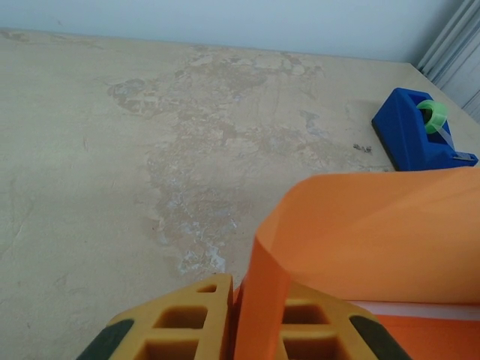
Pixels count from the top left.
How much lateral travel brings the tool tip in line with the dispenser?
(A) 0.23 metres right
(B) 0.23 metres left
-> A
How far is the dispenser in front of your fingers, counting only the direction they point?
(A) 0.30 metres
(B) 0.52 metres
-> A
